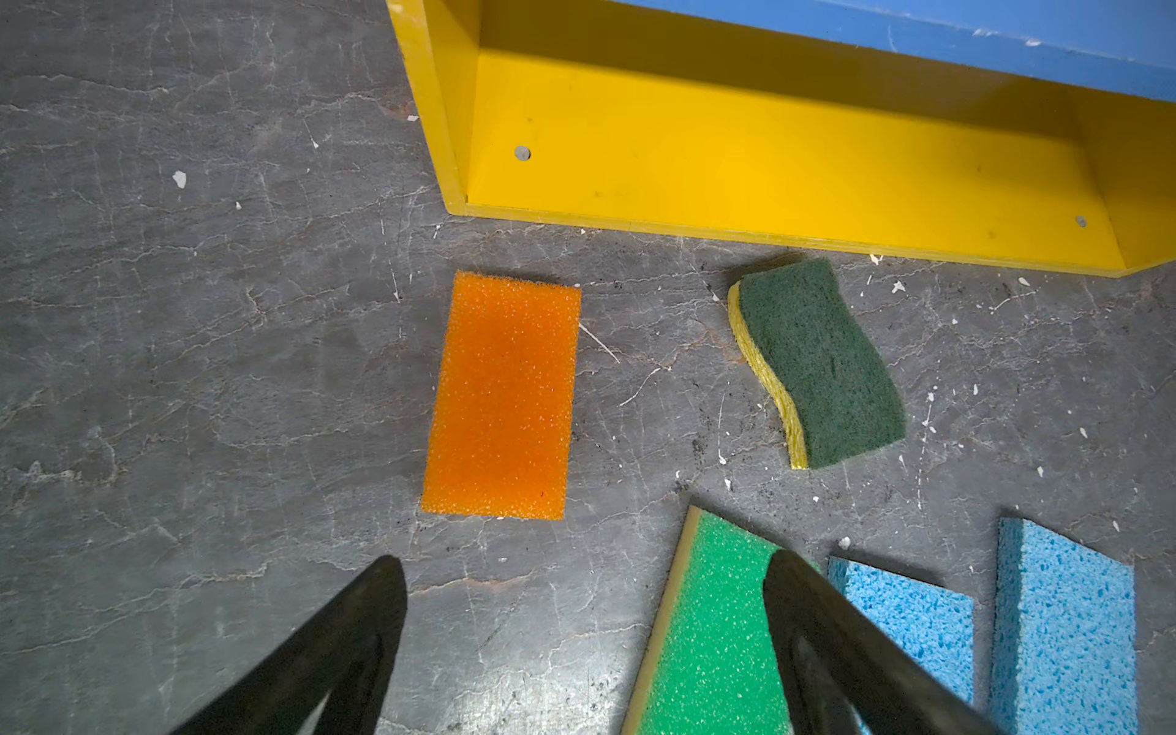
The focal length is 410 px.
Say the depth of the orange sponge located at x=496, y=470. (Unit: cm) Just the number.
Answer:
19.9
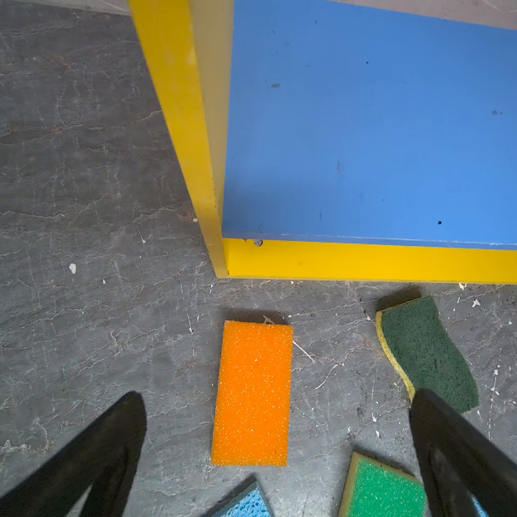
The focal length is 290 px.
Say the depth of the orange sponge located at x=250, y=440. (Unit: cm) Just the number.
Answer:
25.9
